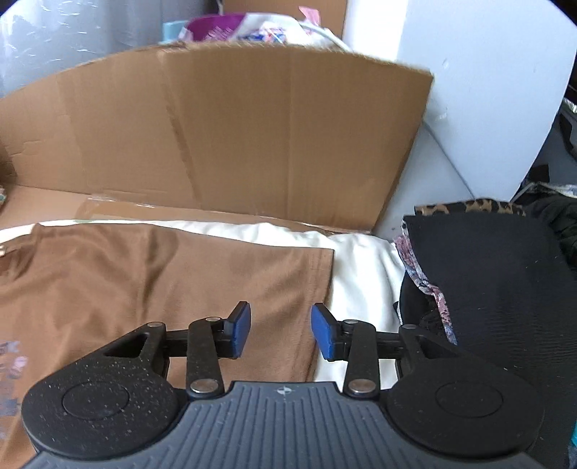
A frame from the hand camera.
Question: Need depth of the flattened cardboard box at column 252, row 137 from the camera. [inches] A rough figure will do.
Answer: Maybe 10 inches.

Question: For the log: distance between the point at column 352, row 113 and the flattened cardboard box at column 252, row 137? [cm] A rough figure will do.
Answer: They're about 10 centimeters apart.

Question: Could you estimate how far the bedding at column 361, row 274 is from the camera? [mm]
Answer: 293 millimeters from the camera.

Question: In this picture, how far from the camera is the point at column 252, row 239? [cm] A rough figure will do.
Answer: That's 31 centimeters.

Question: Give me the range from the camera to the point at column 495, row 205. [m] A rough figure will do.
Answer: I'd say 0.26 meters.

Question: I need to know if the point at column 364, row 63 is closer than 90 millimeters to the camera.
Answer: no

